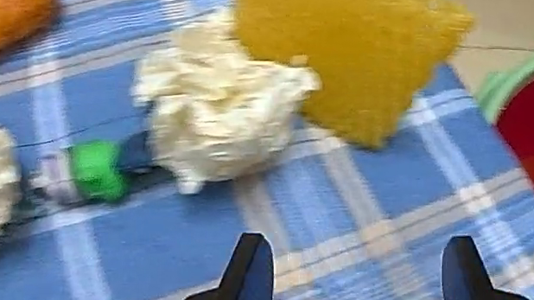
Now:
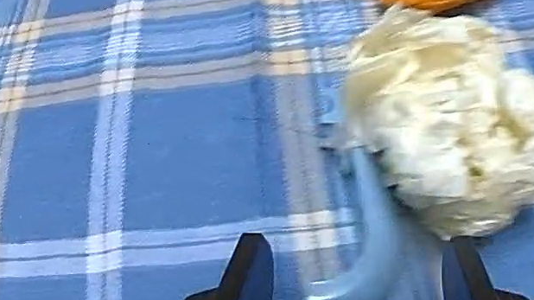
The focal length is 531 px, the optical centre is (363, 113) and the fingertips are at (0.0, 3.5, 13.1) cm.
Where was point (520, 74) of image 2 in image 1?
out of view
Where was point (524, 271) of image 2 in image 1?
[18, 295]
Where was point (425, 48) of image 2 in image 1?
out of view
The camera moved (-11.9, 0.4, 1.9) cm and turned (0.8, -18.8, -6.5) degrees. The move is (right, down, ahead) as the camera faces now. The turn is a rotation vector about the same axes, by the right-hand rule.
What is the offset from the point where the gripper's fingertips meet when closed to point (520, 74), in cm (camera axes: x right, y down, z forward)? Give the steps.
Same point in image 1: out of view, so can't triangulate
Depth ≈ 13.7 cm
Right of the camera = (x − centre x) × depth ÷ focal length = (520 − 363) × 13.7 ÷ 531 = 4.1 cm
Down from the camera = (y − centre y) × depth ÷ focal length = (74 − 113) × 13.7 ÷ 531 = -1.0 cm
Offset = (right, down, depth) − fingertips = (4.1, -1.0, 13.7) − (0.0, 3.5, 13.1) = (4.1, -4.5, 0.6) cm
Would the fingertips close on that exact spot? no
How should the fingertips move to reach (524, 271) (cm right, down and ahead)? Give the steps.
Same point in image 1: (18, 295)
Lens distortion: too large to triangulate
Depth ≈ 15.3 cm
Right of the camera ≈ 4.9 cm
Down from the camera ≈ 4.8 cm
Offset = (right, down, depth) − fingertips = (4.9, 4.8, 15.3) − (0.0, 3.5, 13.1) = (4.9, 1.3, 2.2) cm
Would the fingertips close on that exact spot? no
